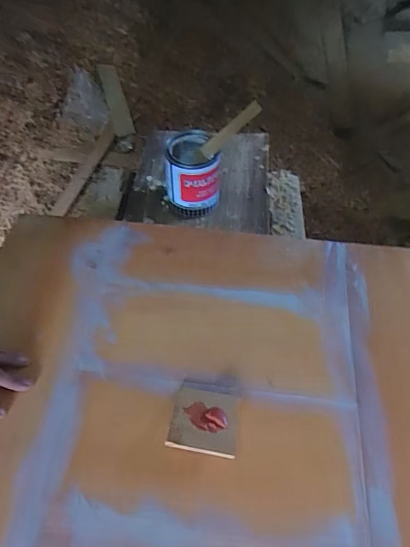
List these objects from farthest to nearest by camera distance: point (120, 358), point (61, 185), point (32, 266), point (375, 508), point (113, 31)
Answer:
point (113, 31) > point (61, 185) > point (32, 266) > point (120, 358) > point (375, 508)

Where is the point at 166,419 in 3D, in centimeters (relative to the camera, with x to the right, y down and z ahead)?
(-5.2, 19.4, 56.2)

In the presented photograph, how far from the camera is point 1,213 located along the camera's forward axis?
1388mm

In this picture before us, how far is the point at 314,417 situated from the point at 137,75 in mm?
1422

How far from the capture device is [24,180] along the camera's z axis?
56.03 inches

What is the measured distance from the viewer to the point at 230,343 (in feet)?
2.123

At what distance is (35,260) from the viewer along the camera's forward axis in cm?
74.0

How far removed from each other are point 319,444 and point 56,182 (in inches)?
48.22

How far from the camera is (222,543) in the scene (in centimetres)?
48.9

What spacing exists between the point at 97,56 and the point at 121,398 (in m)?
1.442

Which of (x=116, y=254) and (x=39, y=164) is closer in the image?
(x=116, y=254)

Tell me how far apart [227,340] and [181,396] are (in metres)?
0.117

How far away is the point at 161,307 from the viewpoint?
0.678m

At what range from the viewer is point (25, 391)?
59.6cm

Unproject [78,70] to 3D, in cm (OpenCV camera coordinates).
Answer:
(-46.7, -74.7, 155.7)

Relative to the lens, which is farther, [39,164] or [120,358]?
[39,164]

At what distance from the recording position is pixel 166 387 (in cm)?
59.3

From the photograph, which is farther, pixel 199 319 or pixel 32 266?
pixel 32 266

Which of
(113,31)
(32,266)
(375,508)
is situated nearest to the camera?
(375,508)

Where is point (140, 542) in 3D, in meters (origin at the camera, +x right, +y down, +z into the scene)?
(-0.075, 0.310, 0.487)

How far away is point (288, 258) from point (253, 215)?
0.547 ft

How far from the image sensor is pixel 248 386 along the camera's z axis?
60.2 centimetres

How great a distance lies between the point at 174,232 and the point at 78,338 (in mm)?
258
